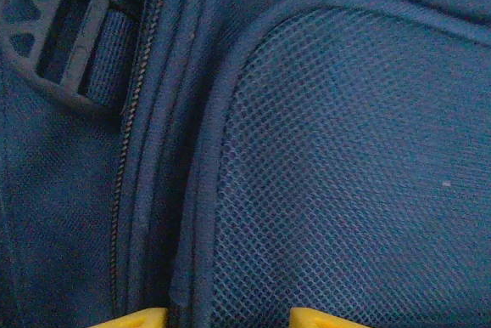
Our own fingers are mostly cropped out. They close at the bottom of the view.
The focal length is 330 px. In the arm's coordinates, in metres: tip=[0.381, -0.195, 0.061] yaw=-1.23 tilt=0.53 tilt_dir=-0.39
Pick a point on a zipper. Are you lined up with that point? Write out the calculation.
Zipper: at (129, 166)
Where the gripper would land: (225, 324)
Gap right in the picture ≈ -0.025 m
Gap up in the picture ≈ 0.044 m
Picture right, in the arm's axes = (cos(yaw), sin(yaw)) = (cos(-1.23), sin(-1.23)) = (0.334, -0.942)
Picture up, in the arm's axes = (-sin(yaw), cos(yaw)) = (0.942, 0.334)
Move = gap right * picture right + gap up * picture up = -0.025 * (0.334, -0.942) + 0.044 * (0.942, 0.334) = (0.033, 0.038) m
Goal = tip + move = (0.381, -0.195) + (0.033, 0.038) = (0.414, -0.157) m
Length of the move = sqrt(0.033^2 + 0.038^2) = 0.050 m
Lined up (within 0.02 m)? 0.050 >= 0.02, so no
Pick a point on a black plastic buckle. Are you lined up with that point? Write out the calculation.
Black plastic buckle: at (52, 46)
Where the gripper would land: (225, 324)
Gap right in the picture ≈ -0.045 m
Gap up in the picture ≈ 0.080 m
Picture right, in the arm's axes = (cos(yaw), sin(yaw)) = (cos(-1.23), sin(-1.23)) = (0.334, -0.942)
Picture up, in the arm's axes = (-sin(yaw), cos(yaw)) = (0.942, 0.334)
Move = gap right * picture right + gap up * picture up = -0.045 * (0.334, -0.942) + 0.080 * (0.942, 0.334) = (0.060, 0.069) m
Goal = tip + move = (0.381, -0.195) + (0.060, 0.069) = (0.441, -0.126) m
Length of the move = sqrt(0.060^2 + 0.069^2) = 0.091 m
Lined up (within 0.02 m)? 0.091 >= 0.02, so no
